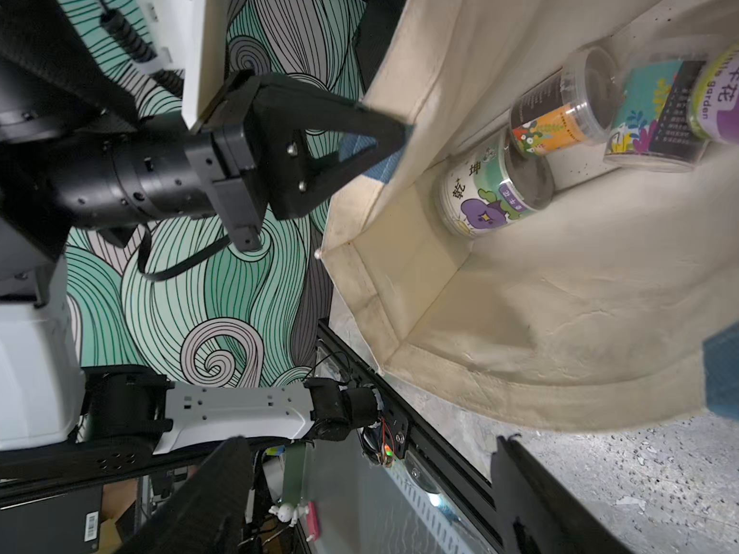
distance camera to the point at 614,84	9.9 in
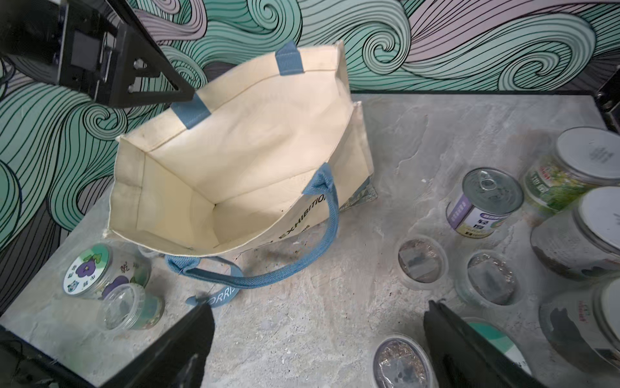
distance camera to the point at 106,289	14.6 in
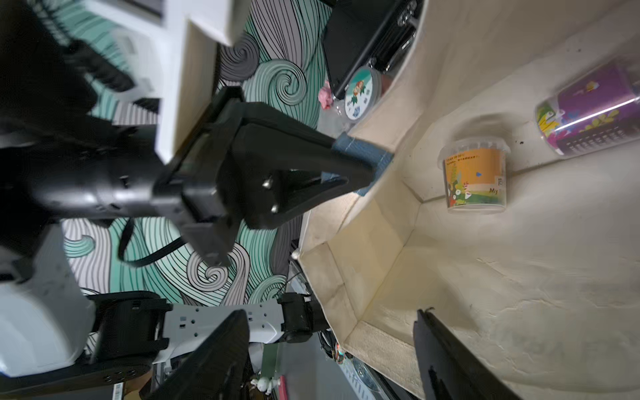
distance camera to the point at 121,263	23.7 in
